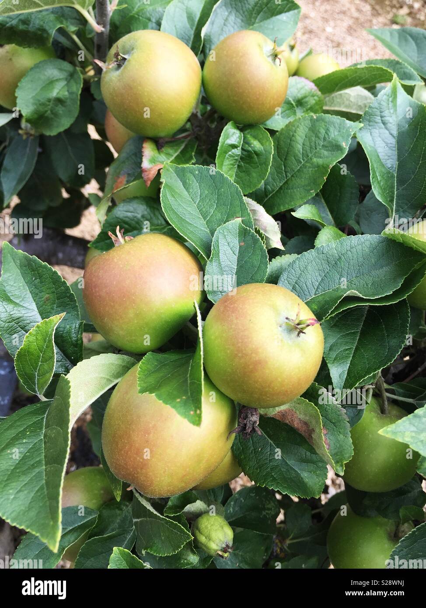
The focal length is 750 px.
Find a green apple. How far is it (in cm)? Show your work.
Location: (164, 439)
Edge pixels: (102, 436), (231, 441)
Size in the image = √((231 - 102)² + (441 - 436)²) = 129 px
Physical size ≈ 6.8 cm
Distance = focal length × physical size / size in the image = 750 × 6.8 / 129 = 39.5 cm
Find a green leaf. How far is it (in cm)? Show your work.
Location: (302, 159)
Edge pixels: (265, 208), (338, 117)
Size in the image = √((338 - 265)² + (208 - 117)²) = 117 px
Physical size ≈ 7.6 cm
Distance = focal length × physical size / size in the image = 750 × 7.6 / 117 = 48.7 cm
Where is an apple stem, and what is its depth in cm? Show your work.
Location: (382, 394)
Edge pixels: (379, 373), (385, 414)
Size in the image = √((385 - 379)² + (414 - 373)²) = 41 px
Physical size ≈ 2.7 cm
Distance = focal length × physical size / size in the image = 750 × 2.7 / 41 = 49.4 cm
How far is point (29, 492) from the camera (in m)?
0.38
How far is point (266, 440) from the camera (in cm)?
44.8
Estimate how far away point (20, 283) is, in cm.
45.9
